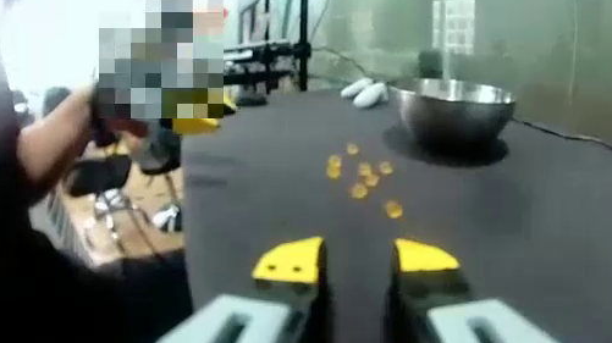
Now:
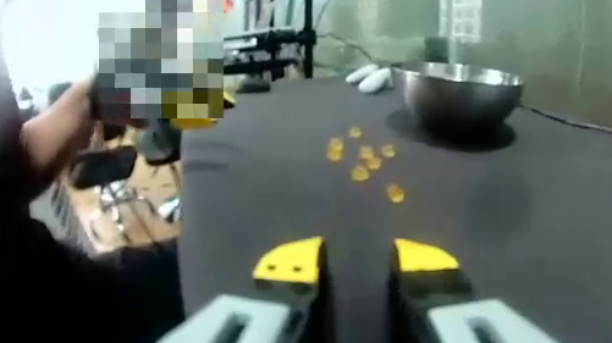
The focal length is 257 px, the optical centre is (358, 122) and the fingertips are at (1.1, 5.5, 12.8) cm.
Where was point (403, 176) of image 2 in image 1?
[400, 193]
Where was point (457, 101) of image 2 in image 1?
[451, 121]
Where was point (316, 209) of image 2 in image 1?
[316, 220]
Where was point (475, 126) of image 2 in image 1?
[470, 142]
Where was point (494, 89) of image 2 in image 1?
[486, 108]
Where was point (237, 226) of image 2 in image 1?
[242, 239]
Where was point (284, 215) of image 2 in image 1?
[285, 226]
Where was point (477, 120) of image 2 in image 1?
[470, 138]
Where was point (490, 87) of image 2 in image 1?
[483, 105]
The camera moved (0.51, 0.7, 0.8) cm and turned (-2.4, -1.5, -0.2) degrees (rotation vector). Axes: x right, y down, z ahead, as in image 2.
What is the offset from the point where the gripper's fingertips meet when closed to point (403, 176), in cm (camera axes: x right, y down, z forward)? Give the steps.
In image 1: (400, 193)
Lens distortion: small
Without the rotation = (400, 193) rotated by (2.4, 1.5, 0.2) degrees = (406, 182)
Disparity in y = 182 - 176 = 6 px, too small to triangulate
Depth ≈ 24.8 cm
Right of the camera = (x - centre x) · depth / focal length = (403 - 358) · 24.8 / 257 = 4.3 cm
Down from the camera = (y - centre y) · depth / focal length = (176 - 122) · 24.8 / 257 = 5.2 cm
Offset = (right, down, depth) - fingertips = (4.3, 5.2, 24.8) - (1.1, 5.5, 12.8) = (3.2, -0.3, 12.0) cm
Would the fingertips close on that exact spot? no
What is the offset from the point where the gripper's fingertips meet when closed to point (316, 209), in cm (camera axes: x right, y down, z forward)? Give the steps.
In image 1: (316, 220)
Lens distortion: small
Without the rotation = (316, 220) rotated by (2.4, 1.5, 0.2) degrees = (323, 207)
Disparity in x = 323 - 316 = 7 px, too small to triangulate
Depth ≈ 19.7 cm
Right of the camera ≈ -3.3 cm
Down from the camera ≈ 7.0 cm
Offset = (right, down, depth) - fingertips = (-3.3, 7.0, 19.7) - (1.1, 5.5, 12.8) = (-4.4, 1.5, 6.9) cm
Would the fingertips close on that exact spot? no
